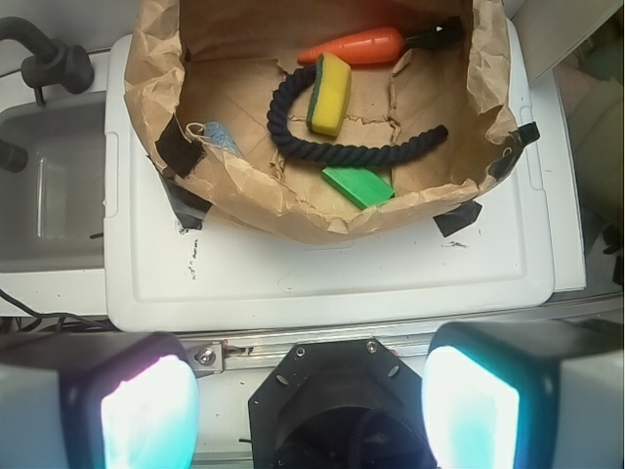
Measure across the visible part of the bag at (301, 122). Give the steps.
Actual size ≈ 23.1 cm
Opposite edges: (132, 122), (515, 122)
Size in pixels = 515 − 132 = 383 px
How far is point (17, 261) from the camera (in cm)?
32.9
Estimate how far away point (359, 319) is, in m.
0.28
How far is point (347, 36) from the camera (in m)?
0.29
